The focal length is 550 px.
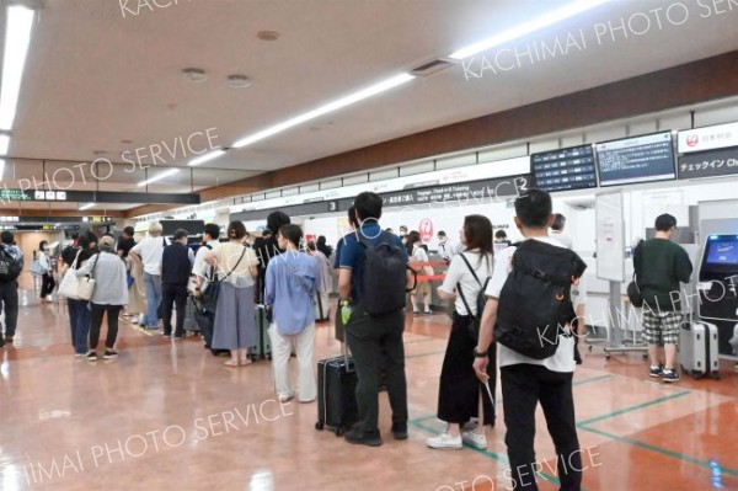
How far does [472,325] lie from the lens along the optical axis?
10.4 ft

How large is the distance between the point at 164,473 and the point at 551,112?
5745mm

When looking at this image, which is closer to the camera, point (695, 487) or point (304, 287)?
point (695, 487)

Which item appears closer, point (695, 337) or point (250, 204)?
point (695, 337)

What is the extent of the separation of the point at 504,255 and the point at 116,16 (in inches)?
130

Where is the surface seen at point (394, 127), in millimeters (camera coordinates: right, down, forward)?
(369, -1729, 8070)

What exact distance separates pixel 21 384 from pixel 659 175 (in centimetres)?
701

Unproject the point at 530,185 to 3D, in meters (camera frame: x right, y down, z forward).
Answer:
(2.28, -0.85, 7.77)

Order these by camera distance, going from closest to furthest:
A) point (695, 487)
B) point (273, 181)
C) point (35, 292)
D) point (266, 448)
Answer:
point (695, 487), point (266, 448), point (273, 181), point (35, 292)

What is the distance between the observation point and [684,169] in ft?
20.5

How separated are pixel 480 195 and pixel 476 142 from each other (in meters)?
1.15

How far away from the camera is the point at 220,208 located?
16.7m

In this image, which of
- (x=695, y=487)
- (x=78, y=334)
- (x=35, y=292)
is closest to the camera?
(x=695, y=487)

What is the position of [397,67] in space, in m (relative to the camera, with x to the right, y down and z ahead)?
(0.27, -1.68, 5.21)

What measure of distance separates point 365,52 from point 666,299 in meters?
3.40

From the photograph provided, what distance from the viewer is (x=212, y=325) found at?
6.13m

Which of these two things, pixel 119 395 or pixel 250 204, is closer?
pixel 119 395

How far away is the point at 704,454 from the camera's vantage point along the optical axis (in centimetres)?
319

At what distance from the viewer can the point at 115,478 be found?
3.00 metres

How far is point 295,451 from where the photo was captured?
3.34 m

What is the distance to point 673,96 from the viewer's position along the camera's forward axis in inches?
221

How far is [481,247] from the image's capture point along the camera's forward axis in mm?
3172

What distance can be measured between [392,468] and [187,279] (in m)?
4.64
